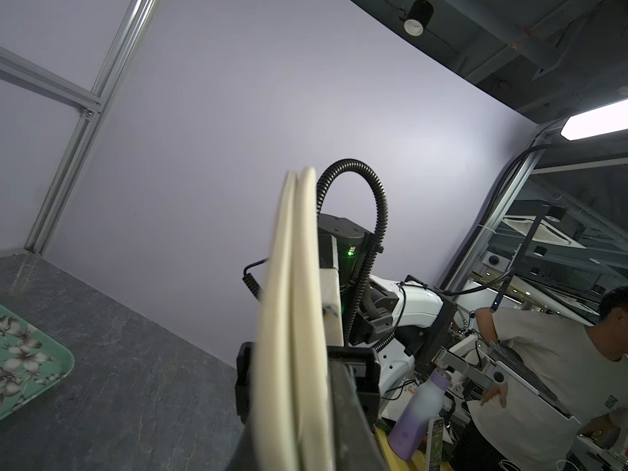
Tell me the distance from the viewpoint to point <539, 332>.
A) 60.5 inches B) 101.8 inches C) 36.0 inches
C) 36.0 inches
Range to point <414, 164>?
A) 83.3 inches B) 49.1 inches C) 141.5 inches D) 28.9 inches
D) 28.9 inches
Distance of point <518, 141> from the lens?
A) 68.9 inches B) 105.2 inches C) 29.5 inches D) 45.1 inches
C) 29.5 inches
